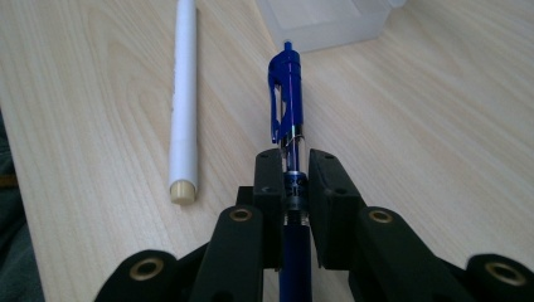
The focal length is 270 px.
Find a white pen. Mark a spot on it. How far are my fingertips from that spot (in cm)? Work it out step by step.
Where the fingertips would meet: at (288, 166), depth ≈ 11.2 cm
White pen: at (185, 100), depth ≈ 14.5 cm
Forward = object depth − fingertip depth = 14.5 − 11.2 = 3.3 cm
Right of the fingertips ≈ -5.2 cm
Down from the fingertips ≈ -3.4 cm
Straight-line distance = √(forward² + right² + down²) = √(3.3² + (-5.2)² + (-3.4)²) = 7.0 cm
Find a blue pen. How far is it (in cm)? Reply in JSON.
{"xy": [286, 105], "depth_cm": 10.8}
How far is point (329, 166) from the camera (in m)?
0.085
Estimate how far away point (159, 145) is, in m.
0.143
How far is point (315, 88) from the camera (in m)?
0.161
